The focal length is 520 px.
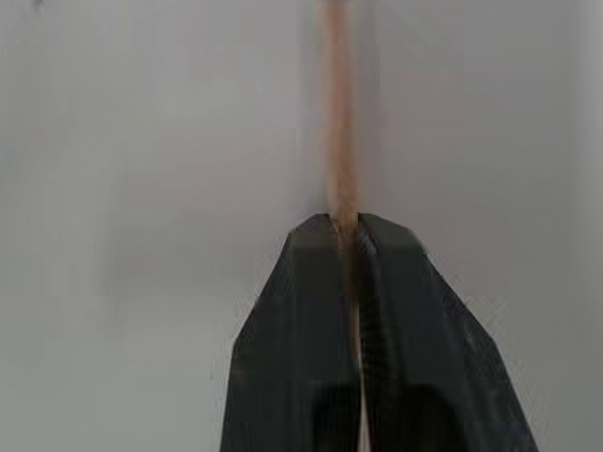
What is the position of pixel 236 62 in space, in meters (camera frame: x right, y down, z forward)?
(-0.013, -0.033, 0.102)

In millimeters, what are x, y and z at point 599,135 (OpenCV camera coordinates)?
(60, -18, 103)

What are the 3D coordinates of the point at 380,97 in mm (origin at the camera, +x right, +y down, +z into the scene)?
(16, -25, 101)

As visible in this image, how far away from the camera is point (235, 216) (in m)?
0.10

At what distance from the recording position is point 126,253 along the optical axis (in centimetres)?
10.3

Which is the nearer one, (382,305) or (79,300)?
(382,305)

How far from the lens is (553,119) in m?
0.10

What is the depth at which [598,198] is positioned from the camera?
103mm

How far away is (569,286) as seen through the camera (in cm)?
10.3

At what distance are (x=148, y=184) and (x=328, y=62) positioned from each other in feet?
0.14

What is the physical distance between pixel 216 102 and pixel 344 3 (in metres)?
0.03

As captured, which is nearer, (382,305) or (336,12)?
(382,305)

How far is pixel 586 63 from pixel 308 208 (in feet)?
0.21

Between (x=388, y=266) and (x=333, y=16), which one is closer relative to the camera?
(x=388, y=266)

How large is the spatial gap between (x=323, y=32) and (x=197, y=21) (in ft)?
0.08

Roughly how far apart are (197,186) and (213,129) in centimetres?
1.2

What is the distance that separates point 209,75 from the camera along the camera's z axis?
0.10 meters

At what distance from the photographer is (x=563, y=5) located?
103 mm

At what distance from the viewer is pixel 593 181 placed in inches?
4.06

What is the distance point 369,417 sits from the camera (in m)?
0.07
